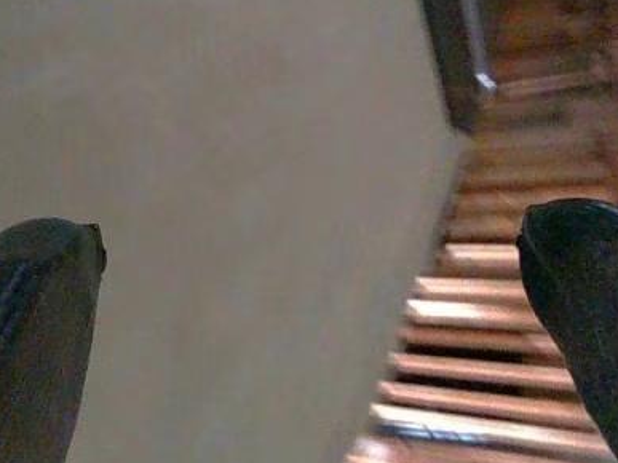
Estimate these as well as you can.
So how far away from us is the surface at (x=551, y=211) in this picture? (in cm)

Approximately 9.8 cm.

Check if the surface at (x=32, y=449) is closer to camera than the surface at (x=567, y=211). Return a boolean.

true

Can you tell how far the surface at (x=615, y=283) is from the camera? (in cm)

It's about 8.2 cm away.

Depth reading at the surface at (x=18, y=264)? (in cm)

Depth: 7.4 cm.

Compute the depth of the surface at (x=31, y=443) in camera coordinates. (in cm)

I'd say 7.2 cm.

Find the depth of the surface at (x=8, y=407). (in cm)

The surface at (x=8, y=407) sits about 6.6 cm away.

